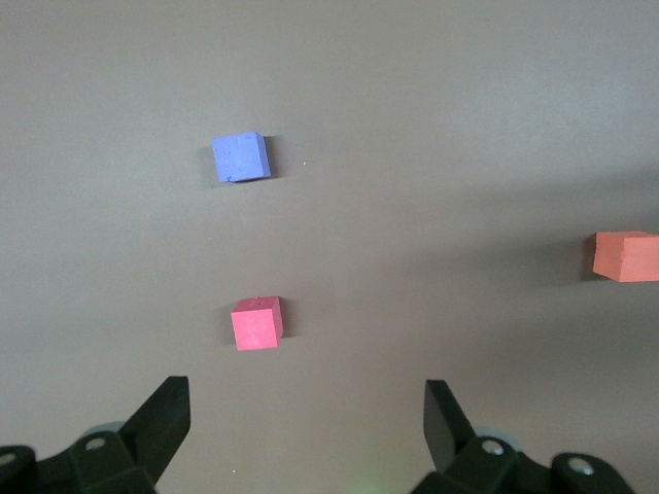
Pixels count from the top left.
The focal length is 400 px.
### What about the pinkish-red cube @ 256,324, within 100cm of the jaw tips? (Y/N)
Y

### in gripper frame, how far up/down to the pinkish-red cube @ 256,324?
Down by 7.8cm

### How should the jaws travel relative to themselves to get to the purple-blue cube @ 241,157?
Left by 11.2cm, up by 15.4cm, forward by 38.0cm

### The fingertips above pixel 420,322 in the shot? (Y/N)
N

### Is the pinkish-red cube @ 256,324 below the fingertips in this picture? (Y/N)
N

